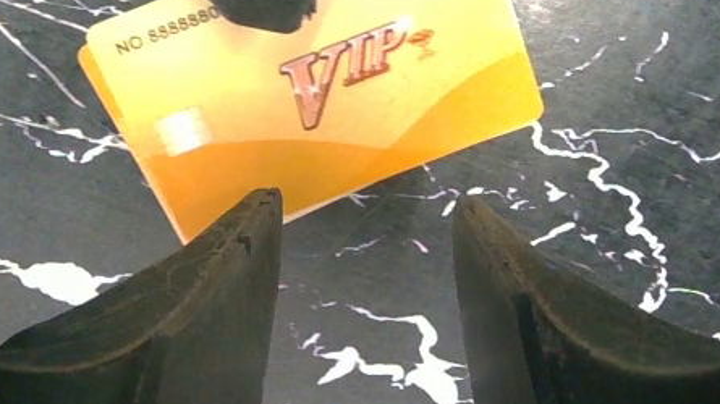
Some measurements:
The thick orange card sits 2.4 centimeters from the gripper's fingertips.
